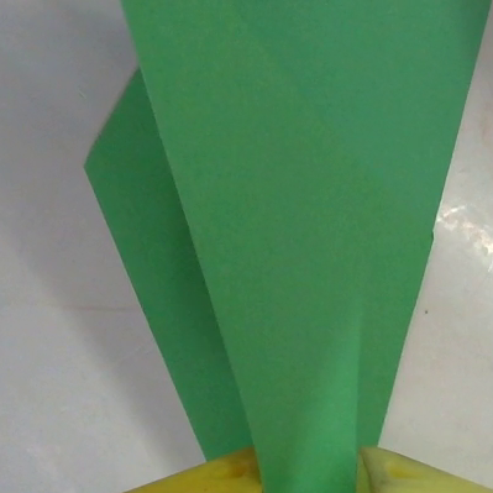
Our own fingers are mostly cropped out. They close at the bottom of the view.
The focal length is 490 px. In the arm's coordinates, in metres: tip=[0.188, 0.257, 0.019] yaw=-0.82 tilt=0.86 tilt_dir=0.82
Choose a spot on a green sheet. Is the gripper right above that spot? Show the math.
Green sheet: at (307, 117)
Where the gripper would land: (318, 470)
Offset right in the picture ≈ -0.003 m
Offset up in the picture ≈ 0.083 m
Picture right, in the arm's axes = (cos(yaw), sin(yaw)) = (cos(-0.82), sin(-0.82)) = (0.682, -0.731)
Picture up, in the arm's axes = (-sin(yaw), cos(yaw)) = (0.731, 0.682)
Move = offset right · picture right + offset up · picture up = -0.003 · (0.682, -0.731) + 0.083 · (0.731, 0.682) = (0.059, 0.059) m
Goal = tip + move = (0.188, 0.257) + (0.059, 0.059) = (0.247, 0.316) m
Distance to move = √(0.059² + 0.059²) = 0.083 m
Lined up (within 0.02 m)? 0.083 ≥ 0.02, so no
